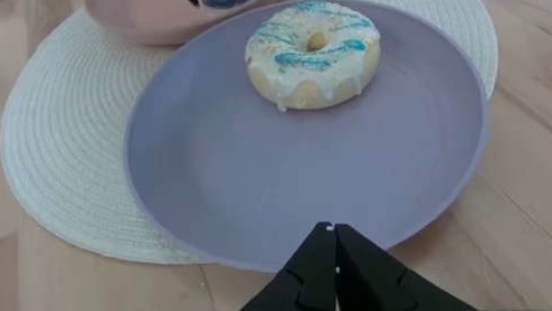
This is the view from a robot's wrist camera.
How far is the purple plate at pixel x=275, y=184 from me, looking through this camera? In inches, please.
7.7in.
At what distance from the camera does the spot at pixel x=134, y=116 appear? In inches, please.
8.6in.
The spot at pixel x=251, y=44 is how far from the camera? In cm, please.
22.6cm.
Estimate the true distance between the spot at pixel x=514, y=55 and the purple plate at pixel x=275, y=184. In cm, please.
17.7cm.
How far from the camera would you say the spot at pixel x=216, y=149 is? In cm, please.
21.6cm.
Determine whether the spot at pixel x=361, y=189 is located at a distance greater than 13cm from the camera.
Yes.
